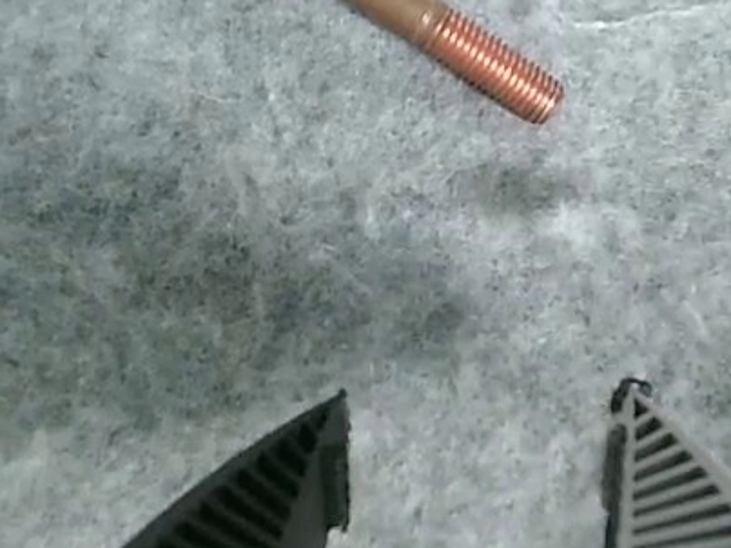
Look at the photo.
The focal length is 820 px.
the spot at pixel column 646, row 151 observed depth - 162 millimeters
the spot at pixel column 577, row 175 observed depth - 160 millimeters
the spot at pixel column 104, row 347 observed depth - 147 millimeters
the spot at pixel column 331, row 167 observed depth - 155 millimeters
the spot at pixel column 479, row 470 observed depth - 151 millimeters
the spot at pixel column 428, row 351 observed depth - 153 millimeters
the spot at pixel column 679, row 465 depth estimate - 100 millimeters
